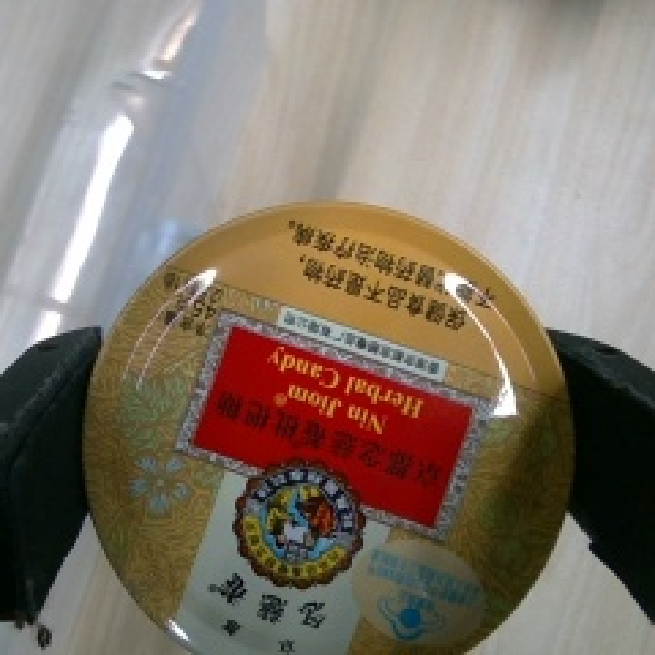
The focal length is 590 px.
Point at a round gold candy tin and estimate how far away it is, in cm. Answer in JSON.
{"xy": [331, 435], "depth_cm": 8.0}
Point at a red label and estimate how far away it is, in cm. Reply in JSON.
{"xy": [296, 405], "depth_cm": 8.0}
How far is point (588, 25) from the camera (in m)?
0.245
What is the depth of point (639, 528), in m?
0.075
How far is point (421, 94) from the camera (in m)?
0.243
